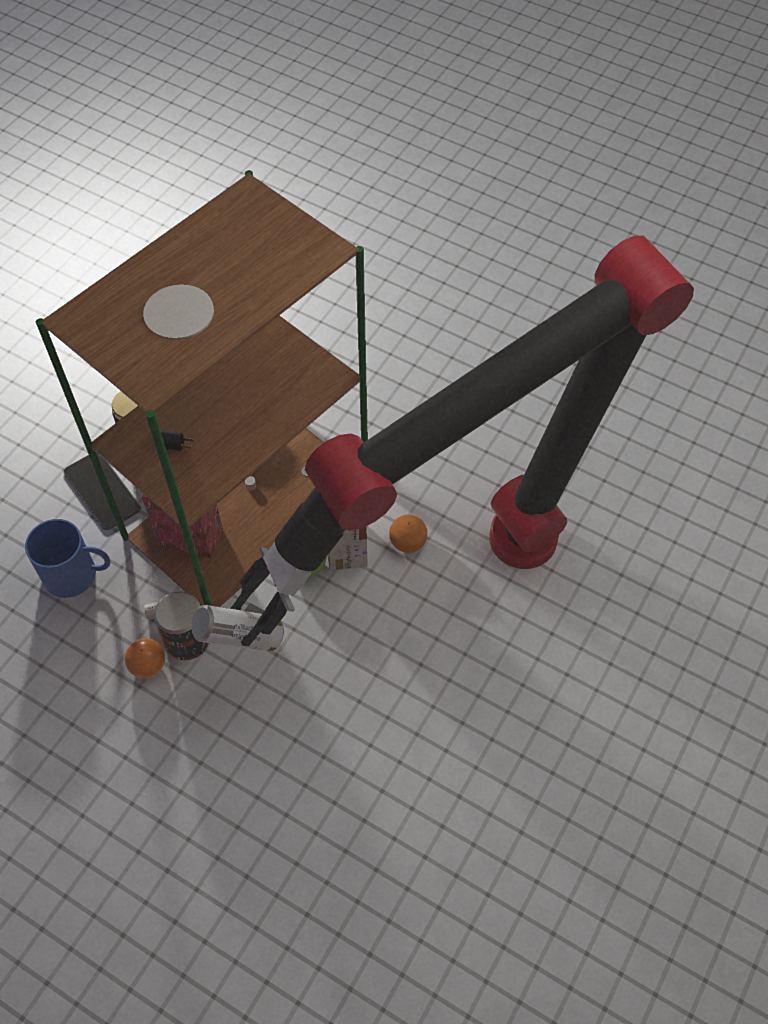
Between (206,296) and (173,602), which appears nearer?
(206,296)

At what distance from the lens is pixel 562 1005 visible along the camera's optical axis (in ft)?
5.142

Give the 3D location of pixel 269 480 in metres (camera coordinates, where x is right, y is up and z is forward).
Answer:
(-0.205, 0.056, 2.009)

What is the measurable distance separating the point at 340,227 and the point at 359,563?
2.646 feet

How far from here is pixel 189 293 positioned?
148.5 centimetres

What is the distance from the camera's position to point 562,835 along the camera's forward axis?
5.542ft

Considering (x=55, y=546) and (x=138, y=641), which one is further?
(x=55, y=546)

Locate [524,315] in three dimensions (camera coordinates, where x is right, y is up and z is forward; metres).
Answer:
(0.278, 0.389, 2.217)

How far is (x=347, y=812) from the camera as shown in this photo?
170.7 centimetres

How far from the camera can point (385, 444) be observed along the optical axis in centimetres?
148.4

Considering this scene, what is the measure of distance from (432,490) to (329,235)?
1.958ft

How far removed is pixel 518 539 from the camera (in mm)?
1843

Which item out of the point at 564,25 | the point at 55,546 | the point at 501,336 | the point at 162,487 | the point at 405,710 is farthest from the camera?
the point at 564,25

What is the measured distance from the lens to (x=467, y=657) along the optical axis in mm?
1839

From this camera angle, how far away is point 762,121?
250.9cm

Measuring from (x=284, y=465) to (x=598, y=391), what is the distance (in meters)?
0.653

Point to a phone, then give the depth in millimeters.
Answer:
[94,494], 1992 millimeters

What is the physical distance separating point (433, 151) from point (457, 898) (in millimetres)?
1584
